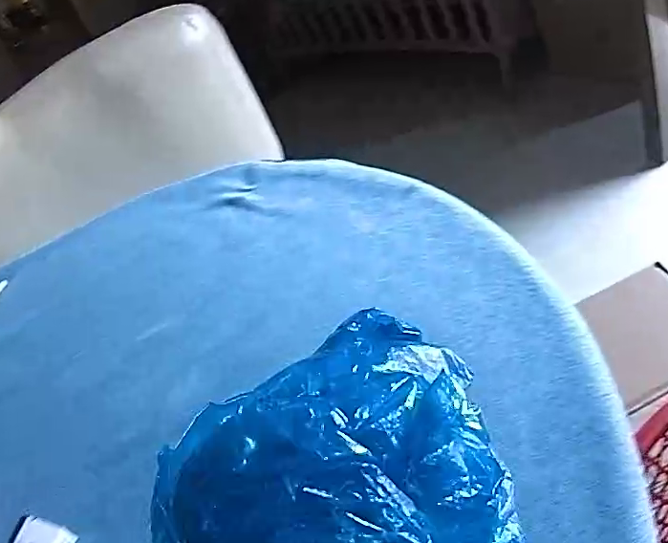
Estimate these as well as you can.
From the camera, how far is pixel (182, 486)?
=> ~3.3 inches
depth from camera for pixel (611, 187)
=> ~52.9 inches
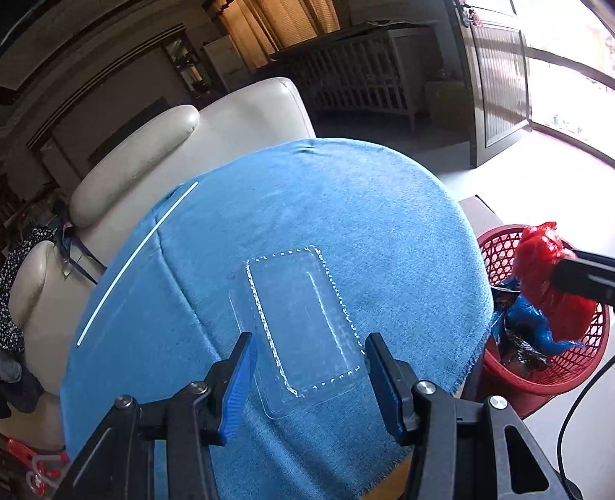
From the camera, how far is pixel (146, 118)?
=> ~131.4 inches
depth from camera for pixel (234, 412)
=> ~2.9 inches
